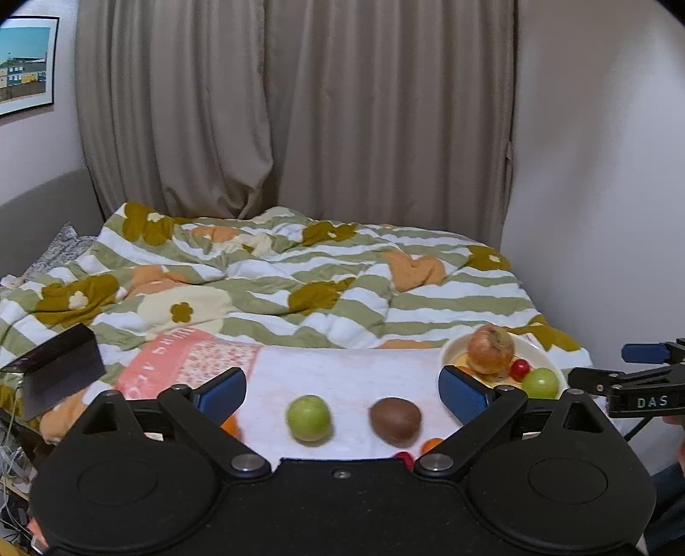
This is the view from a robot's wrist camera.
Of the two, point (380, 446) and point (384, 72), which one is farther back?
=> point (384, 72)
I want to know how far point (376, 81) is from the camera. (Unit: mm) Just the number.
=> 1142
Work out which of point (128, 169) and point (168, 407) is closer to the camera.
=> point (168, 407)
